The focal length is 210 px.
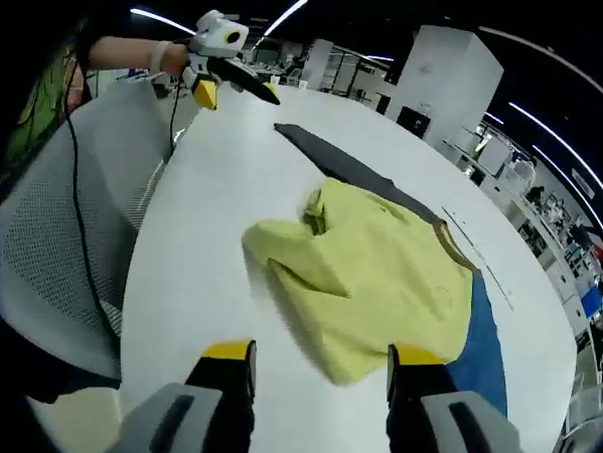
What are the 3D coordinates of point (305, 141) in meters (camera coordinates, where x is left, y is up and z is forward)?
(-0.007, 0.203, 0.478)

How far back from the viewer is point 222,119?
1.682 ft

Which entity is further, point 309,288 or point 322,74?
point 322,74

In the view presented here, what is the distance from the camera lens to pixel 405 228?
11.86 inches

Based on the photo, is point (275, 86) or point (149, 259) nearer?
point (149, 259)

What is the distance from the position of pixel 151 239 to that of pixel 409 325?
0.943ft

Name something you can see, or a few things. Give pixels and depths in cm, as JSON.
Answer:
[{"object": "crumpled yellow T-shirt", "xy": [372, 269], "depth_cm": 21.9}]

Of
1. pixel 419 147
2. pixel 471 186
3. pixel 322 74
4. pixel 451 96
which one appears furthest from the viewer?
pixel 322 74

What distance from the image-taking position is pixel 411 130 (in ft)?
7.27

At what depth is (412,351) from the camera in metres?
0.08

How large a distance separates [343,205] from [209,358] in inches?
9.35

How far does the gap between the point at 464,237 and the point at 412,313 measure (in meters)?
0.30

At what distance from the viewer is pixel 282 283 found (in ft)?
0.59

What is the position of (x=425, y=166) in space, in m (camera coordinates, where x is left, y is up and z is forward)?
(-0.430, 0.221, 0.636)

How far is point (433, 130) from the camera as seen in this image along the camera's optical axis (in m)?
2.12

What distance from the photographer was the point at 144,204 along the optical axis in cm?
22.6

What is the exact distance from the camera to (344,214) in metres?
0.25

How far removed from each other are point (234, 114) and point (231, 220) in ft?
1.61
